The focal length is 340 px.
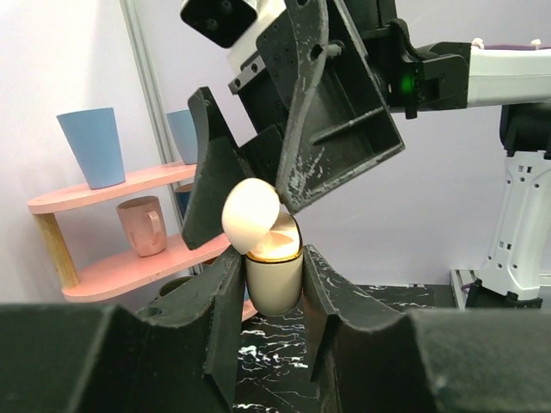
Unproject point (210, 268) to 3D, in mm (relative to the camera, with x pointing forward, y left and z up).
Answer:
(111, 22, -19)

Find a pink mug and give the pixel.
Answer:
(142, 225)

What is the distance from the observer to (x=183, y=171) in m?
0.618

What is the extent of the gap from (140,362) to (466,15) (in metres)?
0.817

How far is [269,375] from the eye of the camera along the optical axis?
1.927ft

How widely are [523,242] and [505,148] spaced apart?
4.96 inches

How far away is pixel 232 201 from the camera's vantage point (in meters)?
0.119

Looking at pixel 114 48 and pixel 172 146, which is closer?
pixel 114 48

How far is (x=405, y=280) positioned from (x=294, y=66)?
2.462ft

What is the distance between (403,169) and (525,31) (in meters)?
0.335

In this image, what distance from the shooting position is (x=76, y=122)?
532 mm

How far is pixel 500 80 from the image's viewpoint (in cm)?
33.8

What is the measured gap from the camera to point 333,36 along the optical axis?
0.175 meters

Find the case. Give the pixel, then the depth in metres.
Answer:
(274,277), 0.119 metres

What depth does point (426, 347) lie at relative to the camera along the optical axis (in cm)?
3.2

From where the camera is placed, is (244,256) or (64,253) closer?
(244,256)

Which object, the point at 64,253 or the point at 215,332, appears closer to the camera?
the point at 215,332

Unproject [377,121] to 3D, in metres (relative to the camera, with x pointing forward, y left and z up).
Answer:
(0.177, -0.053, 0.047)

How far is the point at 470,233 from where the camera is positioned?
777 mm
